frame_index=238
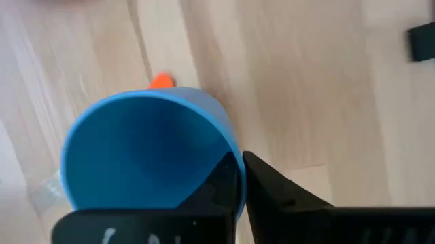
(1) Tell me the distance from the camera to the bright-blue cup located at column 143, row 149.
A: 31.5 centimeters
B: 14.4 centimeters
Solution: B
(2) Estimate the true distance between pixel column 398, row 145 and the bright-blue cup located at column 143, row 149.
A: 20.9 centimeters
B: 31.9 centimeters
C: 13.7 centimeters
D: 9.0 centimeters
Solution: A
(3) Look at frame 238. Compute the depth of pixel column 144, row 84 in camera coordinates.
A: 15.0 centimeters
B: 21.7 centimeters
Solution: B
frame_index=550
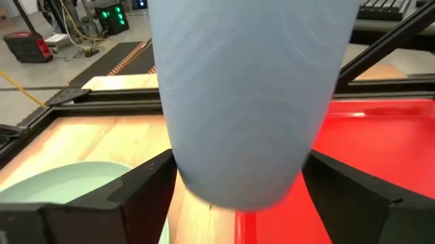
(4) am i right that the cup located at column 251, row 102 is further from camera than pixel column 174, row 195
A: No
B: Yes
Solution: A
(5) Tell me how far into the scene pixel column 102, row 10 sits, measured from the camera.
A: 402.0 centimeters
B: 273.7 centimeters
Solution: A
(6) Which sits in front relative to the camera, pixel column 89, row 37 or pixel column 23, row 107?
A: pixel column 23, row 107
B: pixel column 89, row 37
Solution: A
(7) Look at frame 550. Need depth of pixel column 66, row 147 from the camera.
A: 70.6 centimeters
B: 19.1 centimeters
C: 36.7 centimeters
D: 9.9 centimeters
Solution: C
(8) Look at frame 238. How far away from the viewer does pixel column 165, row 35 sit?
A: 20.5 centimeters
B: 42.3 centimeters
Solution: A
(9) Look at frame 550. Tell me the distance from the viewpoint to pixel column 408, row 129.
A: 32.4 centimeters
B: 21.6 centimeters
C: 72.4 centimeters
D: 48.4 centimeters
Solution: A
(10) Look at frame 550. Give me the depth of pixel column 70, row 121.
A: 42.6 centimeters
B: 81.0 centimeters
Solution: A
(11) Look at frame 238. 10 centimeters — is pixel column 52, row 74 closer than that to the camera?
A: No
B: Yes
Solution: A
